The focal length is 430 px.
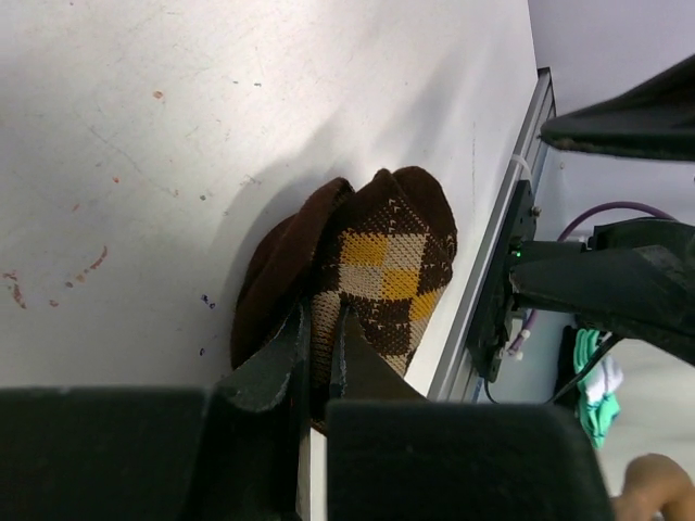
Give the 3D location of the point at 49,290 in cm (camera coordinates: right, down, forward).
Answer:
(-7.1, 0.6, 10.0)

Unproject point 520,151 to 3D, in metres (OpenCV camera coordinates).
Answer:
(0.182, -0.116, 0.439)

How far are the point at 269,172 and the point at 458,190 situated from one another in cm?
18.7

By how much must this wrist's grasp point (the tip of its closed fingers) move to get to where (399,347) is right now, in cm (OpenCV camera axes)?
(2.5, 1.2, 0.2)

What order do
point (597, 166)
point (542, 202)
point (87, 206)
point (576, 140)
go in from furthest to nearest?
point (597, 166)
point (542, 202)
point (576, 140)
point (87, 206)

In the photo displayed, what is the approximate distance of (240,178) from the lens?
0.145 meters

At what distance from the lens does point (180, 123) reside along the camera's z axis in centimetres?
12.6

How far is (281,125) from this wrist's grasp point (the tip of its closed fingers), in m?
0.073

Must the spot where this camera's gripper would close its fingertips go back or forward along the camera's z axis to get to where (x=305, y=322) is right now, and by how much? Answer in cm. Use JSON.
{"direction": "back", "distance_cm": 2.7}

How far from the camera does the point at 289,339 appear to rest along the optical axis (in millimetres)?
108

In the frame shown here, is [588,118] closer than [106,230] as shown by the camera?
No

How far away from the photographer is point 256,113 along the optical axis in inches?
5.88

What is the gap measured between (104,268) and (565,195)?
68.8 cm

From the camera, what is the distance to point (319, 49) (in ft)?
0.572

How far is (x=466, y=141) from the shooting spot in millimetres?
313

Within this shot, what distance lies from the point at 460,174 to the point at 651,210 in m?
0.459

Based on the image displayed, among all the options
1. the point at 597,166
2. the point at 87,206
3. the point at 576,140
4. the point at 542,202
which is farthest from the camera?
the point at 597,166

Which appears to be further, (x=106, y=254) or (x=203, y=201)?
(x=203, y=201)

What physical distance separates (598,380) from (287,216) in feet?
2.128

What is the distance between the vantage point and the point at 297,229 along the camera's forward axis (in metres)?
0.136

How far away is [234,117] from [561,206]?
62.2 cm

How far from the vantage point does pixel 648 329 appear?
0.156 metres

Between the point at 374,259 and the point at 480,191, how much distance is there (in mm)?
234

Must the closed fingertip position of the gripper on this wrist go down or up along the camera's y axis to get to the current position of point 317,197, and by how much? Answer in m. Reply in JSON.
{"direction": "up", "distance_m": 0.040}

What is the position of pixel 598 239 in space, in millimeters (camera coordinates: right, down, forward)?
(206, -20, 343)

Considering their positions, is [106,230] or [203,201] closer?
[106,230]

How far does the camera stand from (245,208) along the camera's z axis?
148mm
